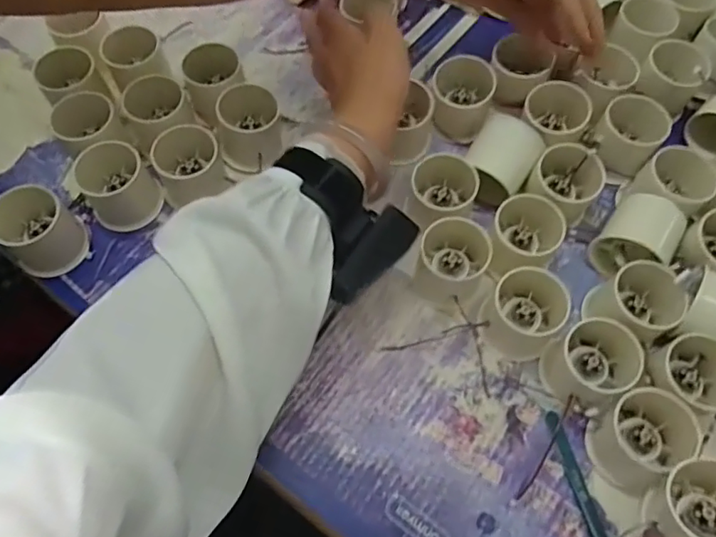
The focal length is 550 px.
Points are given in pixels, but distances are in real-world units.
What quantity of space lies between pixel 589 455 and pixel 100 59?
500 millimetres

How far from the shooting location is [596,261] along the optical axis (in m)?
0.438

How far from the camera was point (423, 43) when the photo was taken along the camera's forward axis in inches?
20.84

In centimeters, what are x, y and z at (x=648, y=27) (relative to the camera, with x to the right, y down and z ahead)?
(25.7, -21.3, 48.7)

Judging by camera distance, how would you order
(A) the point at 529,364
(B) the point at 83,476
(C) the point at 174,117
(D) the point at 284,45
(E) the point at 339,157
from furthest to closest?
(D) the point at 284,45
(C) the point at 174,117
(A) the point at 529,364
(E) the point at 339,157
(B) the point at 83,476

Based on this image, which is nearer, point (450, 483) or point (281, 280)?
point (281, 280)

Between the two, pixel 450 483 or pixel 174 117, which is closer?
pixel 450 483

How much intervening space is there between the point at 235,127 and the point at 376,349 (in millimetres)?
213

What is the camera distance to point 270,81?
52.0 cm

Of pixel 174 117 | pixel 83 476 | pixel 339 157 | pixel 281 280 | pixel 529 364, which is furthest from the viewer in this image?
pixel 174 117

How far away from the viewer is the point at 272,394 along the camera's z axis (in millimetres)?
327

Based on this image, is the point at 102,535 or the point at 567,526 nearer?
the point at 102,535

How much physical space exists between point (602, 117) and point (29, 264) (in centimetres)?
47.1

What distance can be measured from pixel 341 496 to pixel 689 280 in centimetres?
27.8

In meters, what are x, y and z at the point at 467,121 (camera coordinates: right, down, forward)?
(0.096, -0.128, 0.480)

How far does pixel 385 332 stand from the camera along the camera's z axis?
0.419 meters

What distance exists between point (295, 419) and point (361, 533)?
0.285ft

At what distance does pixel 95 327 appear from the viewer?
0.271 metres

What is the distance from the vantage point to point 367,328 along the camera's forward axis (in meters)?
0.420

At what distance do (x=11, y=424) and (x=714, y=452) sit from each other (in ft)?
1.399

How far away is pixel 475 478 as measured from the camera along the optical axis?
37.7 cm

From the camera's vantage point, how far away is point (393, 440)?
0.385 metres

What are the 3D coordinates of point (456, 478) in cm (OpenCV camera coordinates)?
(6.7, 14.3, 37.5)
